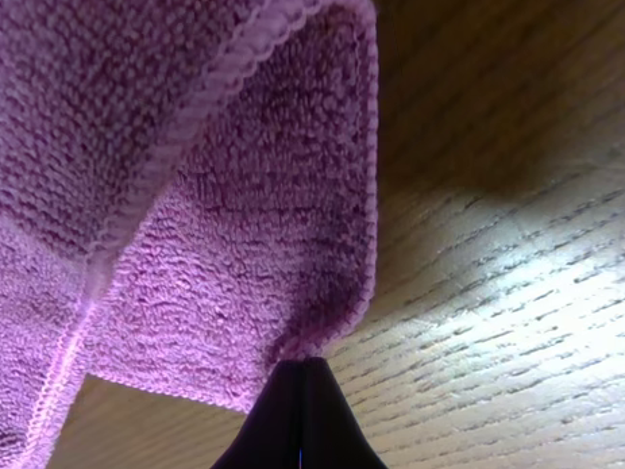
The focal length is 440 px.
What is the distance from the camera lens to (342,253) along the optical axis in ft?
0.271

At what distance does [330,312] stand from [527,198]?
4.2 cm

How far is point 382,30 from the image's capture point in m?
0.068

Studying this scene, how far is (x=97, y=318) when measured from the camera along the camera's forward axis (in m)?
0.105

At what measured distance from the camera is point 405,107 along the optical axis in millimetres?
73

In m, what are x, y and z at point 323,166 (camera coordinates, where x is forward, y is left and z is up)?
(0.075, -0.002, 0.012)

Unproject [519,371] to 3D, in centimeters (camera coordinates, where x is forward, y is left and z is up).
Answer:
(9.2, -4.3, -2.8)

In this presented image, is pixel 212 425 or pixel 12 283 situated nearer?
pixel 12 283

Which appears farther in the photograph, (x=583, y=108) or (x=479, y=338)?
(x=479, y=338)

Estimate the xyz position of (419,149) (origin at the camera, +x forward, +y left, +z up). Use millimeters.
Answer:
(76, -18, 15)

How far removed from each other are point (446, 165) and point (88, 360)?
0.103 meters

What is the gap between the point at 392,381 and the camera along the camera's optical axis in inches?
4.10

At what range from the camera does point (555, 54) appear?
0.063m

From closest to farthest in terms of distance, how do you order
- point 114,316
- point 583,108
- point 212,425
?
point 583,108, point 114,316, point 212,425

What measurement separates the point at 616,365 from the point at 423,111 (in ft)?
0.201

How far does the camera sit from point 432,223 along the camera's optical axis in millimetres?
82

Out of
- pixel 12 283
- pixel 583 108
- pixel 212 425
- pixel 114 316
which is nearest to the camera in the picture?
pixel 583 108

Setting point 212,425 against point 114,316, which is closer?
point 114,316

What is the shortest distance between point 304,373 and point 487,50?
0.063 m

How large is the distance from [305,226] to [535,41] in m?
0.046

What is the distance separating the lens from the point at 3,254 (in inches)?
3.22

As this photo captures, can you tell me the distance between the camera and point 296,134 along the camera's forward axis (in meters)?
0.073

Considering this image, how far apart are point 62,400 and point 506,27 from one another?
0.438 feet
